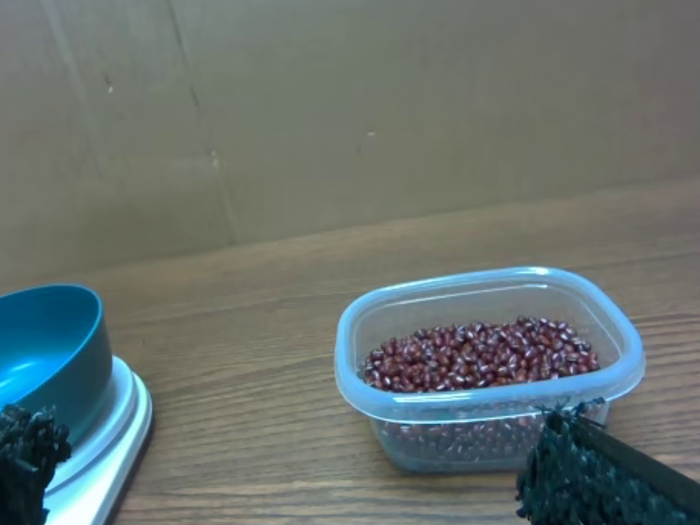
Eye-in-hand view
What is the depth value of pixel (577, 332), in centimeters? 31.8
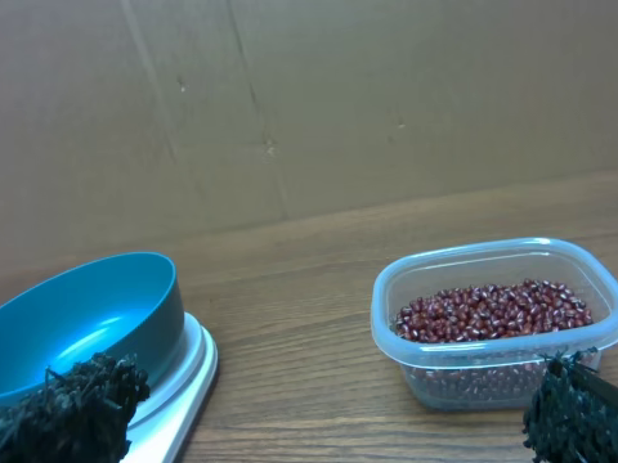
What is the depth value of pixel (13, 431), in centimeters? 6.5
